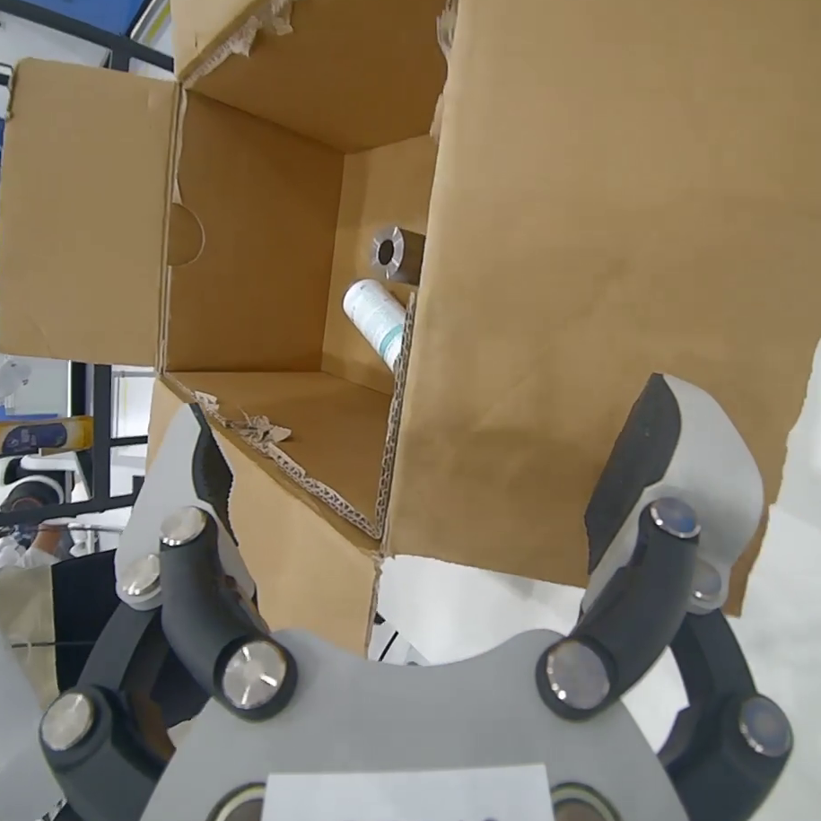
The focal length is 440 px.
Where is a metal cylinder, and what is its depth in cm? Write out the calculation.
Location: (396, 252)
Opposite edges: (392, 281), (401, 228)
Size in pixels = √((401 - 392)² + (281 - 228)²) = 54 px
Actual size ≈ 3.8 cm
Distance from the camera = focal length · actual size / size in pixels = 440 · 3.8 / 54 = 31.0 cm
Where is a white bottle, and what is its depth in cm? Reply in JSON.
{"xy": [379, 318], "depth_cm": 33.5}
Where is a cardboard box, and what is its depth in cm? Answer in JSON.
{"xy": [631, 196], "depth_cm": 12.9}
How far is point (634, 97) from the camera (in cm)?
12.4
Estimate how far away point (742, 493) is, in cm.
7.8
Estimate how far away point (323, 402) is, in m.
0.34
